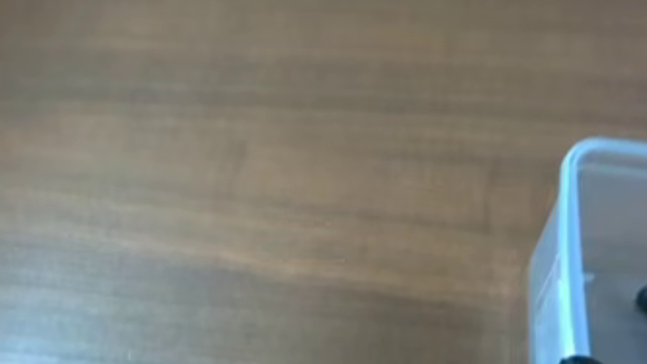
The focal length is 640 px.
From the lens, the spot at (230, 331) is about 362mm away.
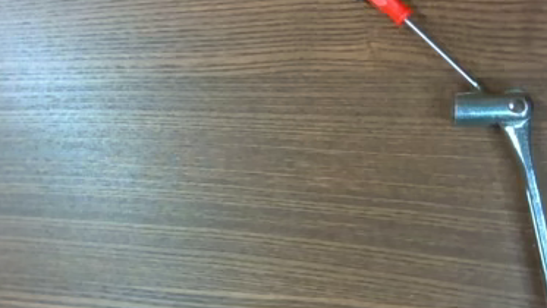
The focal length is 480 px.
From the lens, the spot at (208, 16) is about 262mm away.
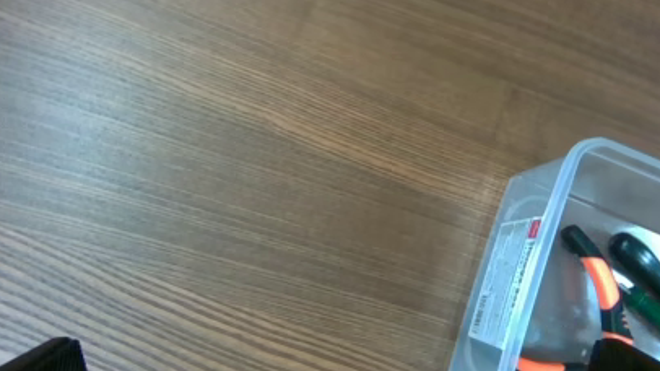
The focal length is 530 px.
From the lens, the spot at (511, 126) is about 399mm away.
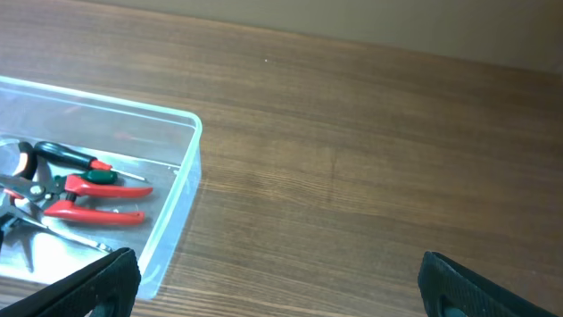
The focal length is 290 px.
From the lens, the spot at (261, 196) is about 370mm away.
